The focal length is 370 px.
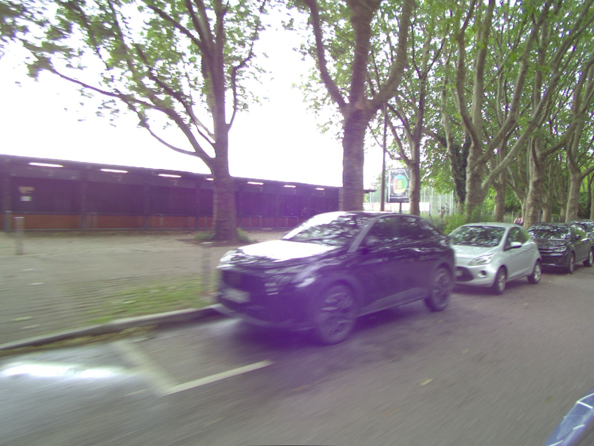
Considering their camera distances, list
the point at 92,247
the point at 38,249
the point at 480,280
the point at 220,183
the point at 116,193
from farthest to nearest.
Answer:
the point at 116,193 > the point at 220,183 > the point at 92,247 > the point at 38,249 > the point at 480,280

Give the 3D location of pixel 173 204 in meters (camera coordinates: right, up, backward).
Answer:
(-7.55, 1.11, -22.35)

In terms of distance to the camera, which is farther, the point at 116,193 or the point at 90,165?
the point at 116,193

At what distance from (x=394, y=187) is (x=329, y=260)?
92.7ft

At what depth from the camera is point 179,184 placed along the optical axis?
21067 mm

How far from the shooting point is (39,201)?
1798 cm

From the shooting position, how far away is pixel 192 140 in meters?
15.2

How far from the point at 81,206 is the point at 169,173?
4782 mm

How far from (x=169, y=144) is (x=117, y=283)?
8194mm

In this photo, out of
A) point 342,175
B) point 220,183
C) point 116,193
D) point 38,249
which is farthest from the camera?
point 116,193

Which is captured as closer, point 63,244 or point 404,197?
point 63,244

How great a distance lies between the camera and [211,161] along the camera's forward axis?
14.7 metres

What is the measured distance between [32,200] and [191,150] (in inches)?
377

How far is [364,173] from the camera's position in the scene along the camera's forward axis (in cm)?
960

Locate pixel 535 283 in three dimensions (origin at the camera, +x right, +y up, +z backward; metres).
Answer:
(5.92, -1.44, -9.25)

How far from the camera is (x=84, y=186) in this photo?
17.9 metres

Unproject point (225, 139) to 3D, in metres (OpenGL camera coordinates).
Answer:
(-2.86, 3.26, -14.81)

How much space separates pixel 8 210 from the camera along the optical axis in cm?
1718

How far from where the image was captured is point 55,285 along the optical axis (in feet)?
21.4

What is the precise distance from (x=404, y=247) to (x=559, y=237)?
9069mm

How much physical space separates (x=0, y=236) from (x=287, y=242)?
46.6ft

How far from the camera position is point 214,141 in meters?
14.7
